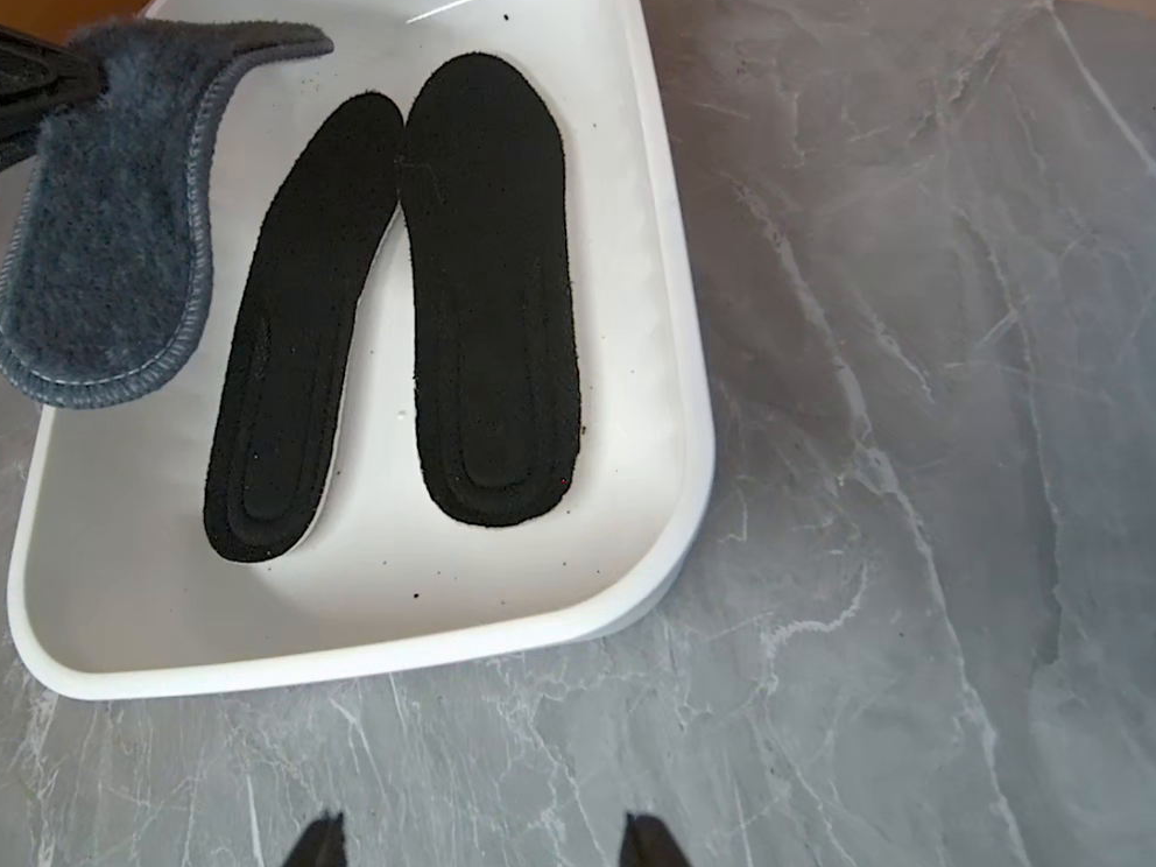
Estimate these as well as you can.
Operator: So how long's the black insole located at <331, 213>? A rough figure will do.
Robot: ~233 mm
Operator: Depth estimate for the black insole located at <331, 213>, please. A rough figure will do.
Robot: ~384 mm
